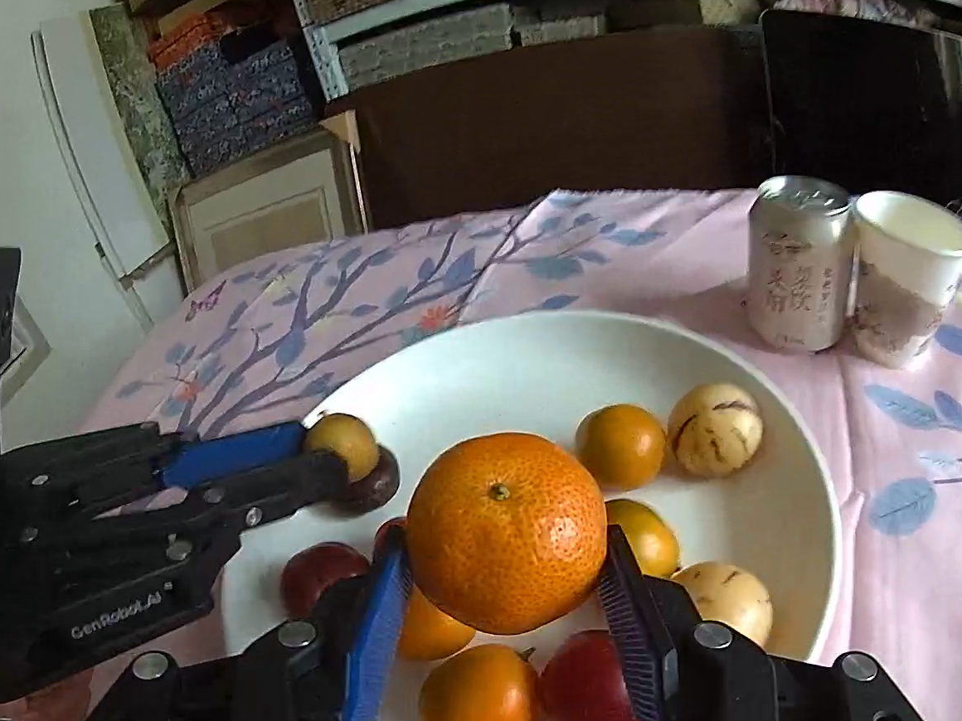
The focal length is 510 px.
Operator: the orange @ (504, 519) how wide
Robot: 0.041 metres
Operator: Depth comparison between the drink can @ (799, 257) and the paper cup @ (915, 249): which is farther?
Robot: the drink can
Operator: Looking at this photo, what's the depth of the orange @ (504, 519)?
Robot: 0.096 metres
